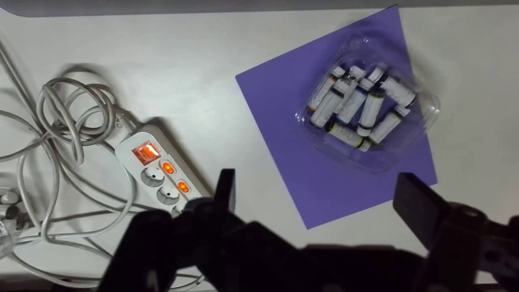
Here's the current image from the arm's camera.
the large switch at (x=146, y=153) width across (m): 0.036
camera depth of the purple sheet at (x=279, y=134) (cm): 50.6
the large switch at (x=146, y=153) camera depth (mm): 474
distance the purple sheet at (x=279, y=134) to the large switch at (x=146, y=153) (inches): 8.7
